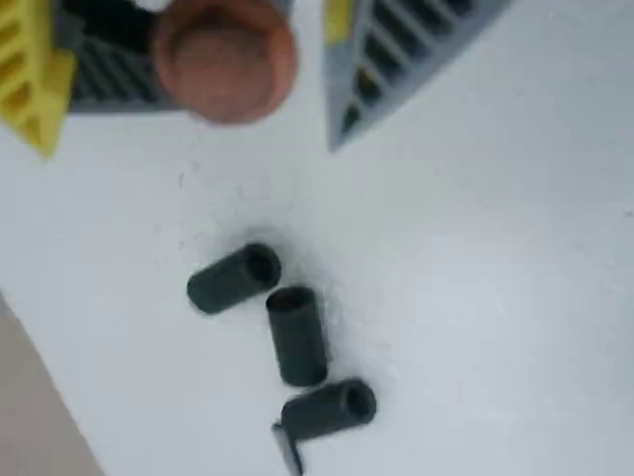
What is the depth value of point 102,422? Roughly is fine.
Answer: 23 centimeters
